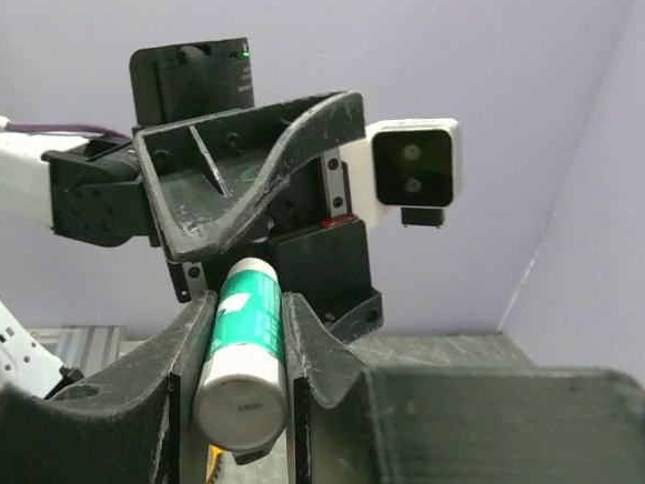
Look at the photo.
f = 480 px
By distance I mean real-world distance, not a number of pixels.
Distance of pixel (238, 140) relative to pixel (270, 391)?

12.7 cm

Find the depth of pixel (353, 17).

64.1 cm

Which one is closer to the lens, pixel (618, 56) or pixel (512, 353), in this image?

pixel (618, 56)

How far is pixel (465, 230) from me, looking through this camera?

85.4 cm

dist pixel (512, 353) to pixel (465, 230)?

24.7 cm

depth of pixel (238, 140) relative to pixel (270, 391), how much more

10.1 cm

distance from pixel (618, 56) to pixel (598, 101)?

6.8 cm

